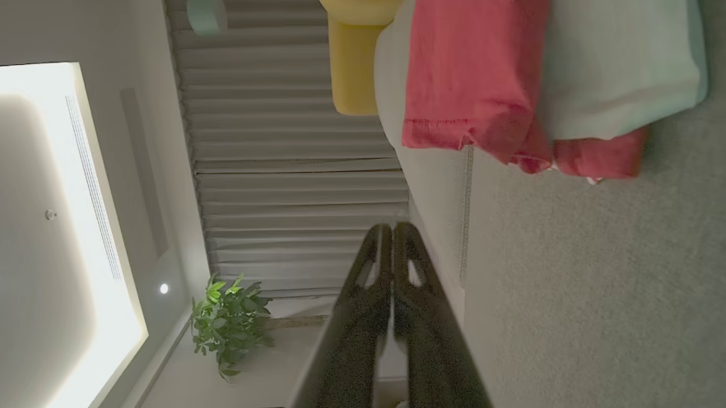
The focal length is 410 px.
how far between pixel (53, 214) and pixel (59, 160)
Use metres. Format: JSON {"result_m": 0.366}
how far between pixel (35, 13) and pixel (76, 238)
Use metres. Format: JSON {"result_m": 1.476}
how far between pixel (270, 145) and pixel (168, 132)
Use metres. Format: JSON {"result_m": 0.906}
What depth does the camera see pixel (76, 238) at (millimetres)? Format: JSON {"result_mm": 2961}
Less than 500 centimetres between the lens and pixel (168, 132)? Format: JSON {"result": true}
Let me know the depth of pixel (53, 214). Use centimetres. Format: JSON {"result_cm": 275.4}
